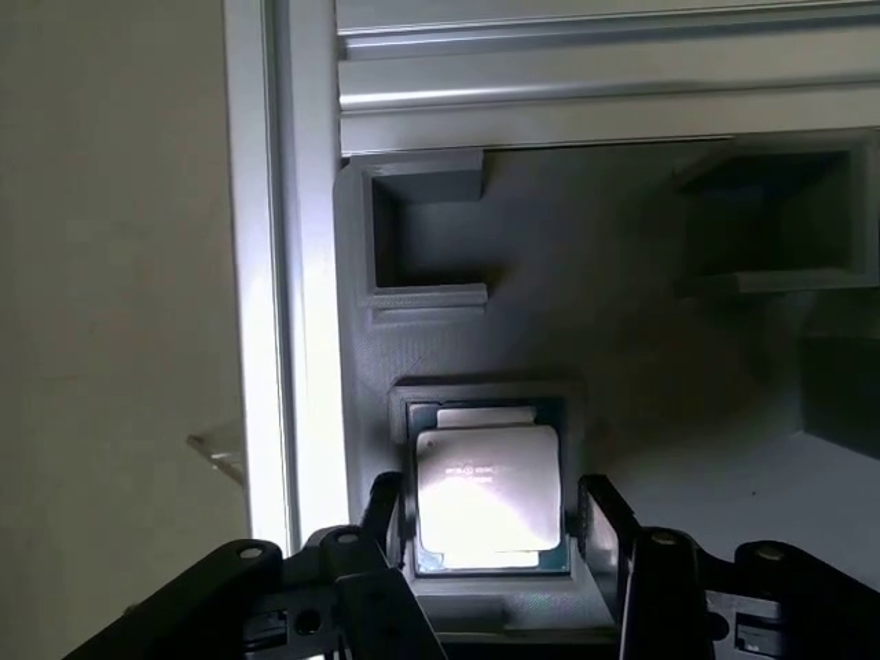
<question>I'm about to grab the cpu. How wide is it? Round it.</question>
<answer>4 centimetres</answer>
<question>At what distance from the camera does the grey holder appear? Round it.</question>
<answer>17 centimetres</answer>
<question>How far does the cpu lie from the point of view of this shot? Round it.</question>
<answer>16 centimetres</answer>
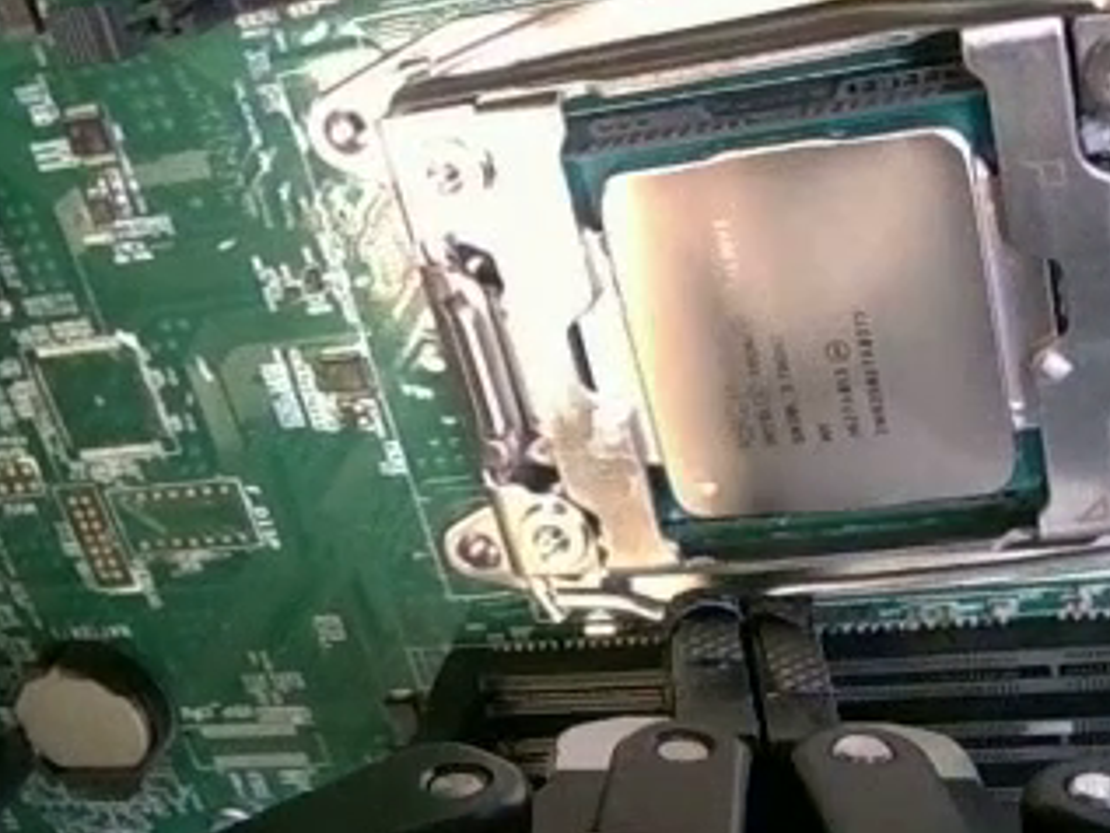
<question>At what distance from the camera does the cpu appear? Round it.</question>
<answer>14 centimetres</answer>
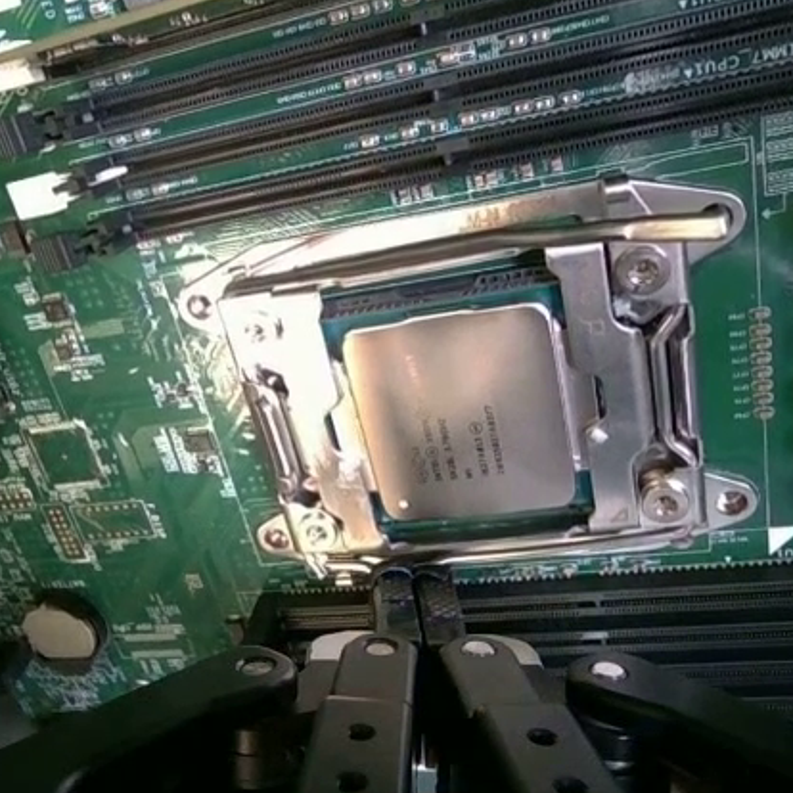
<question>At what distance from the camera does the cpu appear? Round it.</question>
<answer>14 centimetres</answer>
